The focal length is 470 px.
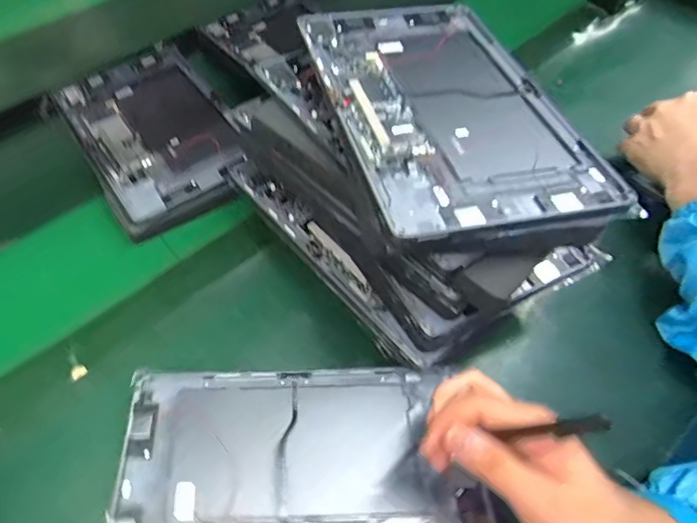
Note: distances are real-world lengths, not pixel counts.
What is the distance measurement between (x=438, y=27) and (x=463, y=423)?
1.097 ft

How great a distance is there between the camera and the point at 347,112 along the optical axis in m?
0.351

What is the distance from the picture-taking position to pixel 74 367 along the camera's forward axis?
0.374 metres

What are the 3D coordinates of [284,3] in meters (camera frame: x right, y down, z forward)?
(-0.093, -0.369, 0.658)

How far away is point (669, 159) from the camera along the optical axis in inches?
17.69

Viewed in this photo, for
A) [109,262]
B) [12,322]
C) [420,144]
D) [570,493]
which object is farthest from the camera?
[109,262]

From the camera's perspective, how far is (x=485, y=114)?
370 mm

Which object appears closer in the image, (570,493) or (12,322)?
(570,493)

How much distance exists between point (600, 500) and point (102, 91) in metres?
0.613

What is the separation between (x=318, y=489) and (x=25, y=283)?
377 mm

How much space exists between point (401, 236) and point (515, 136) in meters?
0.134

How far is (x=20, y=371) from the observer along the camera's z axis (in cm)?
35.3

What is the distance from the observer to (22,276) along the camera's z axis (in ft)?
1.514

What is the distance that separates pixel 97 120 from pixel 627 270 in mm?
561

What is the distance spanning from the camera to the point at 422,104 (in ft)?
1.205

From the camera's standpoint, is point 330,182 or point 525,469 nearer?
point 525,469

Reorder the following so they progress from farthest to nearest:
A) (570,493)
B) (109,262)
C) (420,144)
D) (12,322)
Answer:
1. (109,262)
2. (12,322)
3. (420,144)
4. (570,493)

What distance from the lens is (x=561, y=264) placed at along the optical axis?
1.298ft

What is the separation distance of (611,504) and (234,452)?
233 millimetres

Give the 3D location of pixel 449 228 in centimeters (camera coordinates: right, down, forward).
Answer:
(5.9, -2.0, 29.4)

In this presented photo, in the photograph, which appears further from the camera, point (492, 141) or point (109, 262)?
point (109, 262)

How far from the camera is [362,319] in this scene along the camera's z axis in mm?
392

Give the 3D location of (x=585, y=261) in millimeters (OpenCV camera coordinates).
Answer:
(185, -1, 405)
